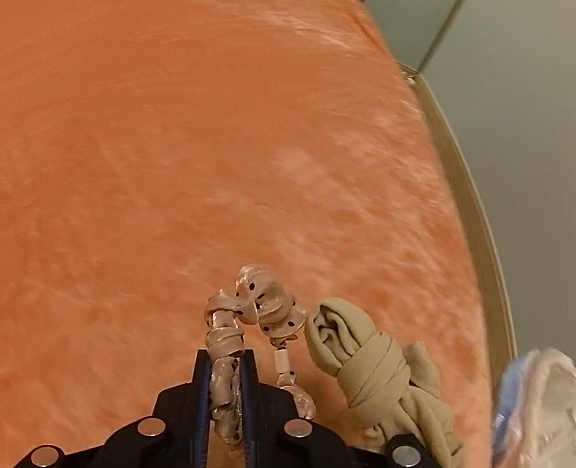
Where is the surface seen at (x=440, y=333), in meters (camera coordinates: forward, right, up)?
(0.294, 0.145, -0.087)

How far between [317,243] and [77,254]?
0.184m

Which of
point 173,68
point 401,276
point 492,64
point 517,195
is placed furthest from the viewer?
point 492,64

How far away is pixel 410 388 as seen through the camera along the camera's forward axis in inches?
4.92

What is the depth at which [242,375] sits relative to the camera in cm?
9.9

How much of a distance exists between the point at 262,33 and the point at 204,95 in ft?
0.676

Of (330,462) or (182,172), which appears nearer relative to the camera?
(330,462)

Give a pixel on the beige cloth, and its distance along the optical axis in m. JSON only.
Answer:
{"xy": [371, 365], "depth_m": 0.128}

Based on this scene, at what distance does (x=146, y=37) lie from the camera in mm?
364

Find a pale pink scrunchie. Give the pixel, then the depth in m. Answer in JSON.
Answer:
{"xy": [252, 306], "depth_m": 0.128}

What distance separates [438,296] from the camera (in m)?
0.316

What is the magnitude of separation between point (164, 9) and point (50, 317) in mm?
458

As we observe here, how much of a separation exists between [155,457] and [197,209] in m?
0.213

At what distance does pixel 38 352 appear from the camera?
0.163 m

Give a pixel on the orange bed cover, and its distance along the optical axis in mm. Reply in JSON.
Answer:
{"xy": [81, 155], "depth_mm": 245}

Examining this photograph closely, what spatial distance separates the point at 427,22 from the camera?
1.593 m

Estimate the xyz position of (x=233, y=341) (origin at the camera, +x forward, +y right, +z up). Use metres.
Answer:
(0.116, -0.019, -0.037)

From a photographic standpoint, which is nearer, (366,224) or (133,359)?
(133,359)

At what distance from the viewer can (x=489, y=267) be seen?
118.1 centimetres

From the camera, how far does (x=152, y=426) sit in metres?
0.069
